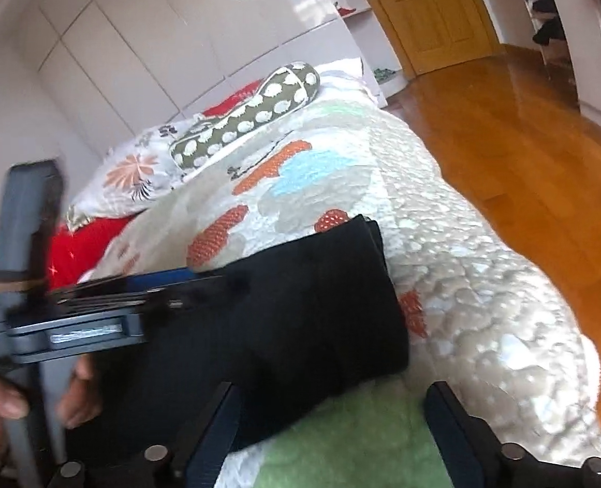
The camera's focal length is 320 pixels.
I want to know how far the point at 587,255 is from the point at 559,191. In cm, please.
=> 30.0 centimeters
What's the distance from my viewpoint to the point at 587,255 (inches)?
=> 23.0 inches
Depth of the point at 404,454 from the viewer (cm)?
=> 9.3 centimeters
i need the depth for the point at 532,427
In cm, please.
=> 8.3 centimeters
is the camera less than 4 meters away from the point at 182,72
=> Yes
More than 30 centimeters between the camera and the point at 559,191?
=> Yes
